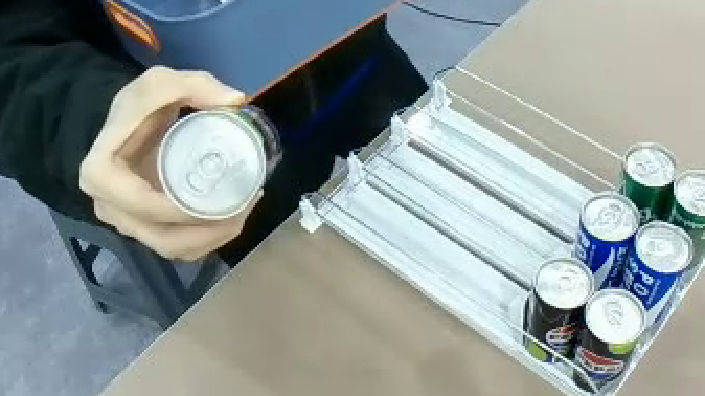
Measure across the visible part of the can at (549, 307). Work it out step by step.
Actual span ~ 4.5 cm
Opposite edges: (530, 300), (579, 318)
Apparent span = sqrt((579 - 530)**2 + (318 - 300)**2) = 52 px
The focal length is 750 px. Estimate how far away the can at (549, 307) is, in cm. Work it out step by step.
Distance = focal length * actual span / apparent span = 750 * 4.5 / 52 = 64.9 cm
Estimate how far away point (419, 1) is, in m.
2.376
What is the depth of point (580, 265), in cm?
63.0
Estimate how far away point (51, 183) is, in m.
0.571
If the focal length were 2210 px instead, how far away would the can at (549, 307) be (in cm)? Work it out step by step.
Distance = focal length * actual span / apparent span = 2210 * 4.5 / 52 = 191.2 cm
